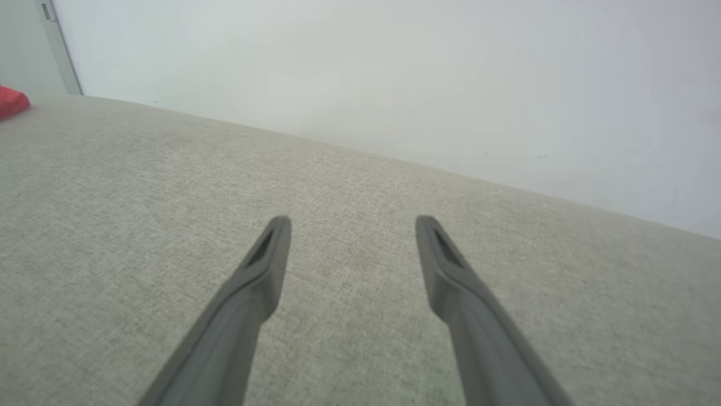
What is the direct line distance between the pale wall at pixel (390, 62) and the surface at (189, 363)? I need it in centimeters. 45.1 cm
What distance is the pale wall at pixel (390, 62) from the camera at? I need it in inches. 17.4 in
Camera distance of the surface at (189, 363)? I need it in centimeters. 5.9 cm
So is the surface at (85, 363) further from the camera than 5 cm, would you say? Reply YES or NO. YES
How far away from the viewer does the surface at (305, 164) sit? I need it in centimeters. 26.4 cm
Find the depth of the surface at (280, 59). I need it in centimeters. 50.0 cm
